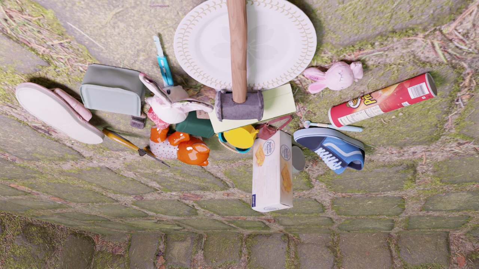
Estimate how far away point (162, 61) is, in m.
0.665
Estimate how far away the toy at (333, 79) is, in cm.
66.4
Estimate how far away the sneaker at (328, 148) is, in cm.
94.3
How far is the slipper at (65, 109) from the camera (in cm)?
85.3
